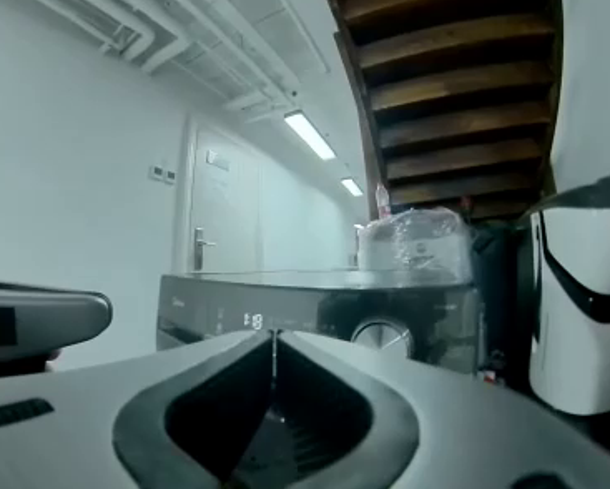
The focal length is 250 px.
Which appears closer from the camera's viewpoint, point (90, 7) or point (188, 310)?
point (188, 310)

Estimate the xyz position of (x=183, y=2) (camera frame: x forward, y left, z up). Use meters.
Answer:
(0.896, 0.638, 1.326)

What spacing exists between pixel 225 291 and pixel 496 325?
186.1 centimetres

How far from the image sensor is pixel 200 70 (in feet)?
5.616

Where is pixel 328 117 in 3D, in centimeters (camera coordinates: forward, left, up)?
(267.0, -29.6, 146.1)

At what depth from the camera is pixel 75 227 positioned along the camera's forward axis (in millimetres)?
1004

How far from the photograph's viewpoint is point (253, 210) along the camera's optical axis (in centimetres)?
250.6

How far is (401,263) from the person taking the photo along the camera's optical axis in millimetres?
1110

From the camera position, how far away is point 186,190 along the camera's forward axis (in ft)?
5.644

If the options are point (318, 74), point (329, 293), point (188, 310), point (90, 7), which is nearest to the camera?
point (329, 293)

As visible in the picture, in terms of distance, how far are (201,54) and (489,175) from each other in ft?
8.035

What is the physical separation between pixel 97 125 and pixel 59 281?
3.010ft

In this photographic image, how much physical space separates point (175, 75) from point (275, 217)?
1.818 meters

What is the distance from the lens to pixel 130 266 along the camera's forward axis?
1313mm

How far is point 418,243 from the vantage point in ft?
3.442

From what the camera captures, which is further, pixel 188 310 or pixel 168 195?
pixel 168 195

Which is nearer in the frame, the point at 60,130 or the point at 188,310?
the point at 188,310

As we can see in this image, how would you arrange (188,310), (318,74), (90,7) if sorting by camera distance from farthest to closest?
(318,74) > (90,7) > (188,310)

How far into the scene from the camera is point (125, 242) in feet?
4.219

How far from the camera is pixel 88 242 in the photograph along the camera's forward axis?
1.076 meters

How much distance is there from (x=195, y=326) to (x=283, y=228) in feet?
8.714

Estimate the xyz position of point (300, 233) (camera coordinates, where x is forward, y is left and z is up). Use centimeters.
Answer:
(346.5, 6.7, 14.8)

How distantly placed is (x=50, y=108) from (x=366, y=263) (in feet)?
6.036
